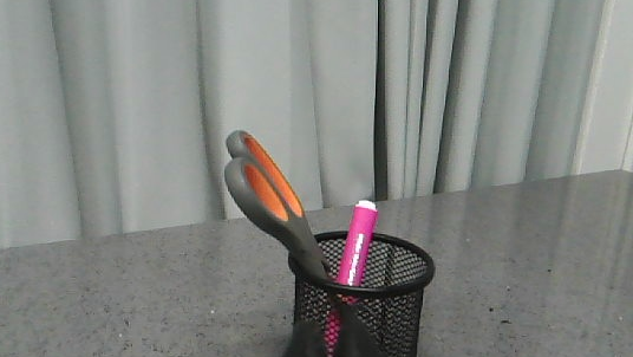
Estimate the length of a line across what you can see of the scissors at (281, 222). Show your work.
Real span ~ 9.5 cm
Edges: (226, 139), (319, 278)
Span in the image = sqrt((319 - 226)**2 + (278 - 139)**2) = 167 px
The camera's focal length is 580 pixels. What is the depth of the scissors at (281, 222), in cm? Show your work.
Depth = focal length * real span / span in the image = 580 * 9.5 / 167 = 33.0 cm
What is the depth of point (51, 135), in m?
0.545
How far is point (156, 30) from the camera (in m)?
0.577
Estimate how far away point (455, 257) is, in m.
0.608
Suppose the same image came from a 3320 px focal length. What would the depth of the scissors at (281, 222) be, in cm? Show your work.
Depth = focal length * real span / span in the image = 3320 * 9.5 / 167 = 188.9 cm
